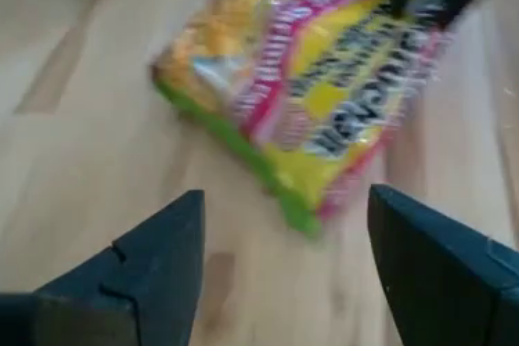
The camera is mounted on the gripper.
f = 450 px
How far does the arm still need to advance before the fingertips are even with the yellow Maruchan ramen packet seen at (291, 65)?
About 95 millimeters along the axis.

